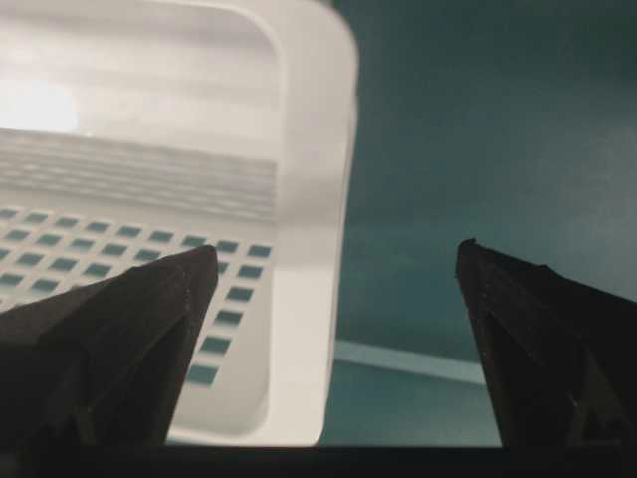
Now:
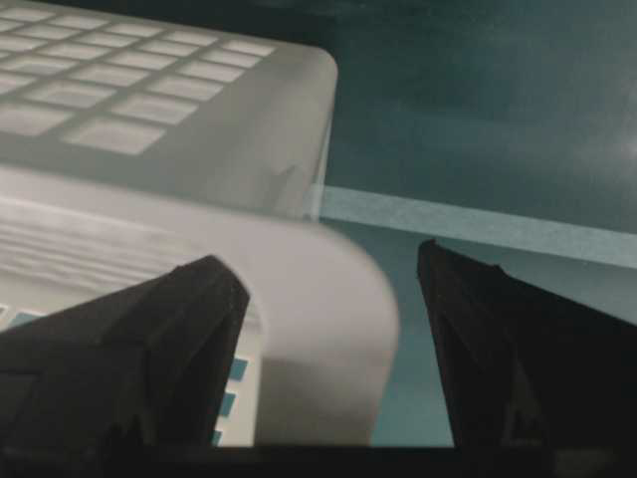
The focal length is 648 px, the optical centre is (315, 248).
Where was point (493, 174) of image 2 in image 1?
[411, 329]
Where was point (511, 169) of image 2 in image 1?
[421, 326]
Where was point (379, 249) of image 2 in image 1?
[347, 369]
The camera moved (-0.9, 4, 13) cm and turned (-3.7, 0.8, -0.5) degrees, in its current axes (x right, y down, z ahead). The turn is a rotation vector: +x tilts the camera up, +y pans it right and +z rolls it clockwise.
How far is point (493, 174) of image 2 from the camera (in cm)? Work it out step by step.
Match in image 1: (411, 329)
Lens distortion: small
Without the rotation = (411, 329) rotated by (3.7, -0.8, 0.5) degrees = (401, 287)
Shift in y = 287 − 174 = 113 px
Pixels from centre = 287 − 248 = 39 px
Depth = (focal length × move down − pixels from centre × move ahead) ÷ shift = (648 × 4 − 39 × 13) ÷ 113 = (2592 − 507) ÷ 113 = 2085 ÷ 113 = 18.5 cm
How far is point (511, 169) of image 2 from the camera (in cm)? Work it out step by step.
Match in image 1: (421, 326)
Lens distortion: small
Without the rotation = (421, 326) rotated by (3.7, -0.8, 0.5) degrees = (411, 285)
Shift in y = 285 − 169 = 116 px
Pixels from centre = 285 − 248 = 37 px
Depth = (focal length × move down − pixels from centre × move ahead) ÷ shift = (648 × 4 − 37 × 13) ÷ 116 = (2592 − 481) ÷ 116 = 2111 ÷ 116 = 18.2 cm
